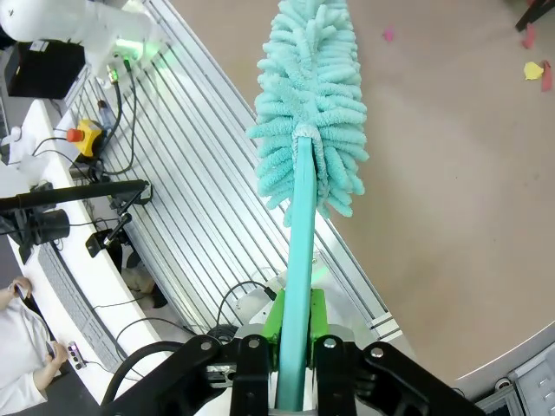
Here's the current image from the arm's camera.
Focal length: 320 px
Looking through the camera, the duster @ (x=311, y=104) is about 152 mm away.
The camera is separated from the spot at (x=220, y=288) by 696 mm.
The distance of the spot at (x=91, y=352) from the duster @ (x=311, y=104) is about 976 mm.
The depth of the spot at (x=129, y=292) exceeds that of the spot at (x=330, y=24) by 529 mm.
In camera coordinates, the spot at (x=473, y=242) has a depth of 352 mm.
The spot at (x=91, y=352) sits 799 mm from the camera.
